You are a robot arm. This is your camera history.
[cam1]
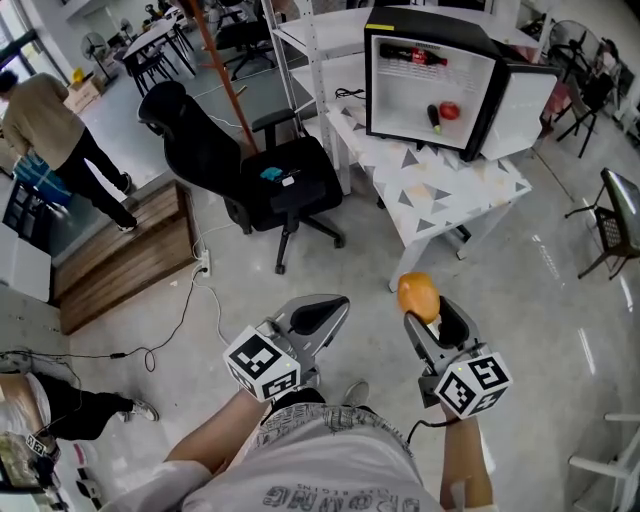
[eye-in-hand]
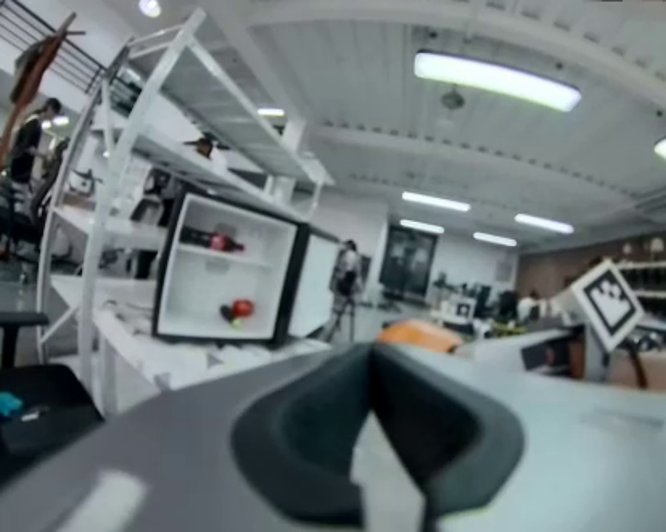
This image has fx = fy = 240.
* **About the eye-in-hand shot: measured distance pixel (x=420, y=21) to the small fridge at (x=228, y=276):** 1.8 m
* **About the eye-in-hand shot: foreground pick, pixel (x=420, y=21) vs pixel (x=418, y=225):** pixel (x=420, y=21)
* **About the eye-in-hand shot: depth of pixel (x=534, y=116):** 1.6 m
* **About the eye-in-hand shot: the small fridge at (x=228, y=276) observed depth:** 1.0 m
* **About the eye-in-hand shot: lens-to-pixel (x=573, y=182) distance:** 2.3 m
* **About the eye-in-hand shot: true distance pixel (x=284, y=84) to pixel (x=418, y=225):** 4.1 m
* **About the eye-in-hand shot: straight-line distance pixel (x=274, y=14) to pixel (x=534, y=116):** 2.5 m
